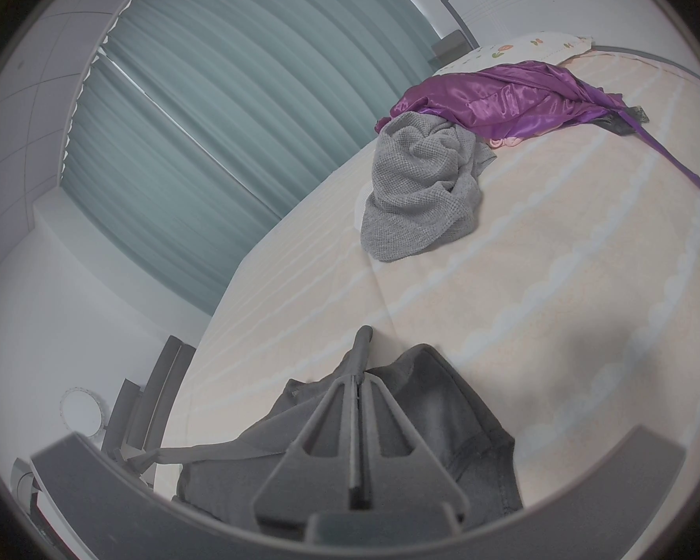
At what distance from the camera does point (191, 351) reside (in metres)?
1.816

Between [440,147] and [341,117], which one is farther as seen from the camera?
[341,117]

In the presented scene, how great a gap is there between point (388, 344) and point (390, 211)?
15.0 cm

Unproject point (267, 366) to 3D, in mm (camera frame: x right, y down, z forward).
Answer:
(-133, 139, 301)

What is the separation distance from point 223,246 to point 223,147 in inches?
34.28

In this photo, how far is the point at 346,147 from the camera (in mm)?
1211

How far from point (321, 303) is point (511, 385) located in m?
0.252

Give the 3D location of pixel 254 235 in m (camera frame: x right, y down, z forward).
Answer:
(-0.803, -0.373, 1.602)

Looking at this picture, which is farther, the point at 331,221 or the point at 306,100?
the point at 306,100

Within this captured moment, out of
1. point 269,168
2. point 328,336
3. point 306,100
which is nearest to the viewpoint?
point 328,336

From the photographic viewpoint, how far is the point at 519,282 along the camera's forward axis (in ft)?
0.423

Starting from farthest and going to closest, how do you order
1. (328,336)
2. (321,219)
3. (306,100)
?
(306,100) > (321,219) > (328,336)

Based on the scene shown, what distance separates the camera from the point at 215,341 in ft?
2.062

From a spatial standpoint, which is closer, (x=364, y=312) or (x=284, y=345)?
(x=364, y=312)

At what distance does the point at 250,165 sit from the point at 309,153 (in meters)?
0.440

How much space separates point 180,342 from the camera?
1768 mm

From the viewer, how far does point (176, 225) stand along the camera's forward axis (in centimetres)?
148.7

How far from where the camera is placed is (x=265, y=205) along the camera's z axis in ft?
4.759

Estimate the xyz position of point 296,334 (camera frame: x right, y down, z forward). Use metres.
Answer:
(-0.080, 0.081, 0.296)

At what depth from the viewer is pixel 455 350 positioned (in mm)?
138

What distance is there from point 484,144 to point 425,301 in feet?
0.832

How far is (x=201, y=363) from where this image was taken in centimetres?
61.9

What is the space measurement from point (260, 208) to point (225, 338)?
120.4cm
